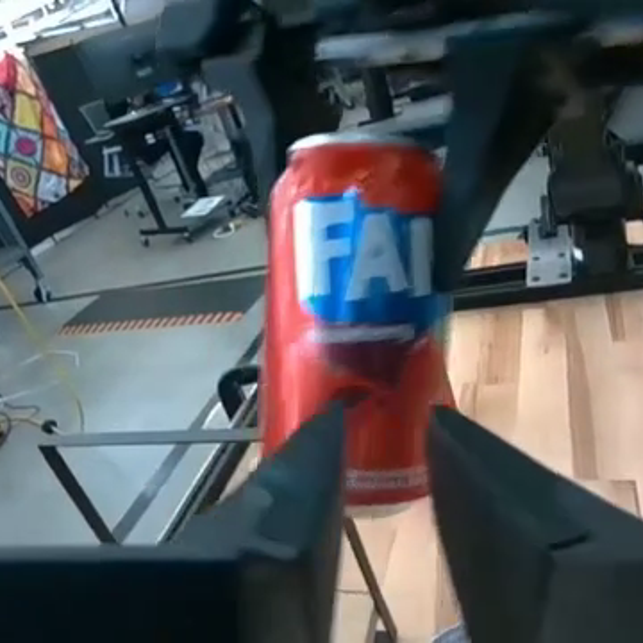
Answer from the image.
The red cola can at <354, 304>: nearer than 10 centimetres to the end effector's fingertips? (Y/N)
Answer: Y
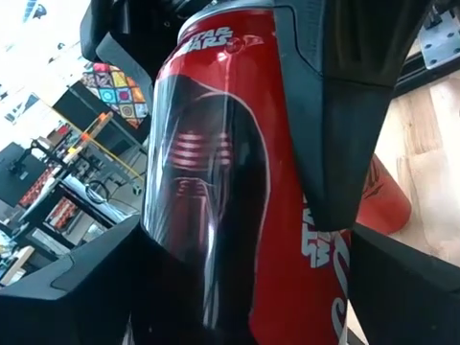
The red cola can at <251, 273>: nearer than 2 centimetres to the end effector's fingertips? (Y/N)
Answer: N
